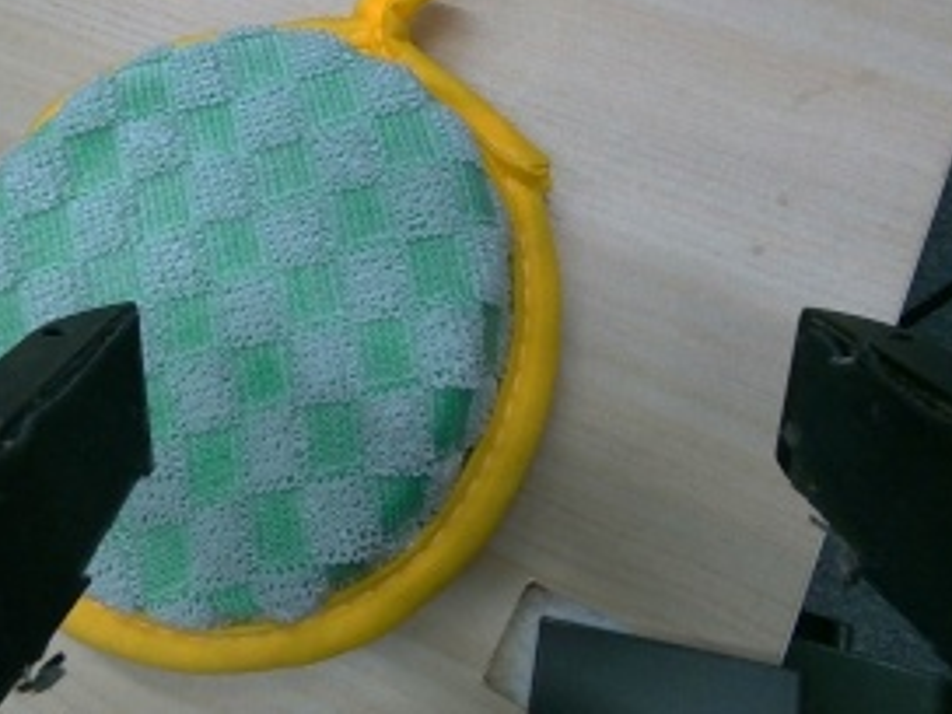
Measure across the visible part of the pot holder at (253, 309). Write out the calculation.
Physical span: about 11.5 cm
Opposite edges: (146, 53), (403, 617)
Apparent span = sqrt((403 - 146)^2 + (617 - 53)^2) = 620 px
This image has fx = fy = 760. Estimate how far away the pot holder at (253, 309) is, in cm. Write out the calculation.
Distance = focal length * physical span / apparent span = 760 * 11.5 / 620 = 14.1 cm
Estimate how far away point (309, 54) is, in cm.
14.5
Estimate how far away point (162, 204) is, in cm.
14.0
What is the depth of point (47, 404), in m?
0.07
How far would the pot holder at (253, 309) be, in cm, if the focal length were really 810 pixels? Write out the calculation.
Distance = focal length * physical span / apparent span = 810 * 11.5 / 620 = 15.0 cm
